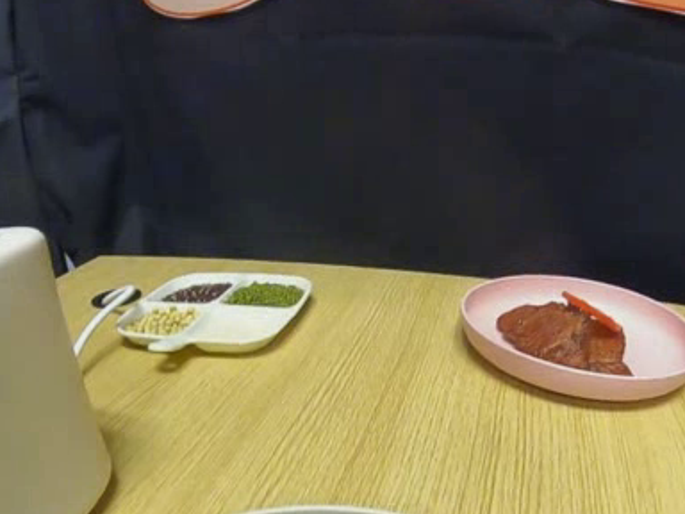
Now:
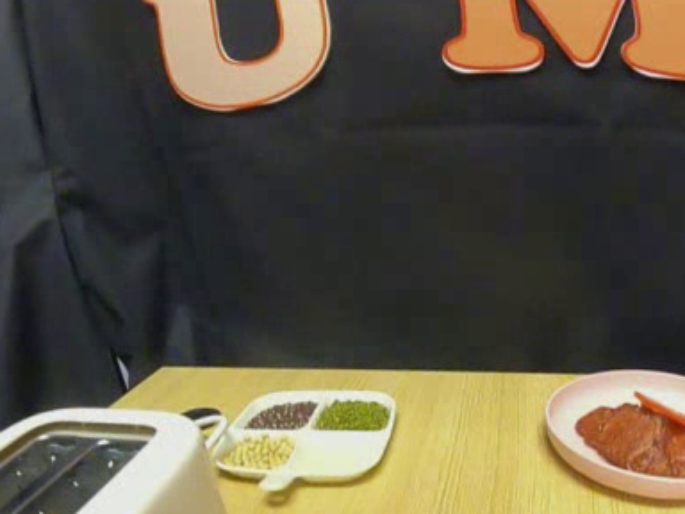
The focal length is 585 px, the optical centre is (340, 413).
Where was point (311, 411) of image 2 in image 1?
[225, 290]
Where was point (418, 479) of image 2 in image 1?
[316, 356]
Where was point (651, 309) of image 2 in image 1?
[601, 229]
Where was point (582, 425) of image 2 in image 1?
[502, 320]
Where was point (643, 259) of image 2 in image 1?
[595, 177]
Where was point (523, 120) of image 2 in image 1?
[478, 33]
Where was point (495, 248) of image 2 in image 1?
[441, 157]
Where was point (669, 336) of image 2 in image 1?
[621, 266]
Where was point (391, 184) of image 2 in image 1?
[342, 90]
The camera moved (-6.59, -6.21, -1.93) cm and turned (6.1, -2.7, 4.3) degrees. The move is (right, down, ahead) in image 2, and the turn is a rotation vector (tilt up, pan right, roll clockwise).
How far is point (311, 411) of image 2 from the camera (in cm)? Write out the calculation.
In image 1: (225, 290)
Lens distortion: too large to triangulate
Estimated depth ≈ 59.4 cm
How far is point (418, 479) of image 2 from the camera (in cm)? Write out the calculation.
In image 1: (316, 356)
Lens distortion: too large to triangulate
Estimated depth ≈ 49.8 cm
